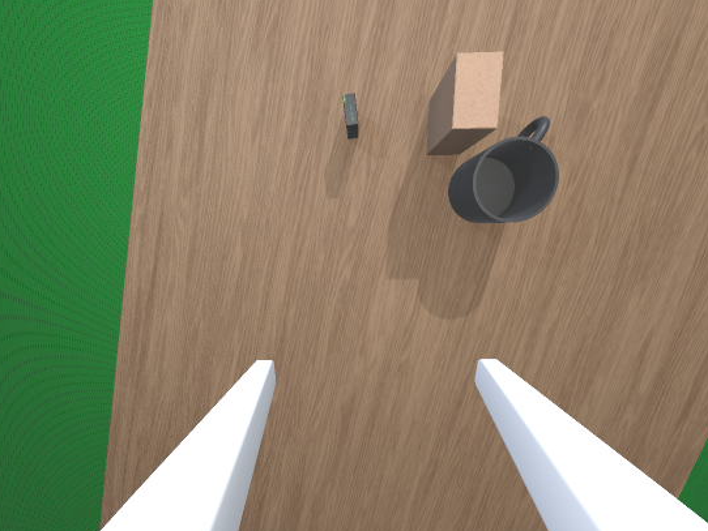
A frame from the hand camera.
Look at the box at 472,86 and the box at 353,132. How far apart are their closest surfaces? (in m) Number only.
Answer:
0.084
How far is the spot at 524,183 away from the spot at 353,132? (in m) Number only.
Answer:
0.205
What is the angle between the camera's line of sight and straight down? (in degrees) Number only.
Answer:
7
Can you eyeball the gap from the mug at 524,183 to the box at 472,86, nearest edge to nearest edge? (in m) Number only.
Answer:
0.011
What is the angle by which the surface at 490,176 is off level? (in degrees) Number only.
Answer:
0
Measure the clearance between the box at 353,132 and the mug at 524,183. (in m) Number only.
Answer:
0.125
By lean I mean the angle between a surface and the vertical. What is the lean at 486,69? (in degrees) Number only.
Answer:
90
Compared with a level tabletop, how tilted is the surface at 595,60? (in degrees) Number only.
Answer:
0
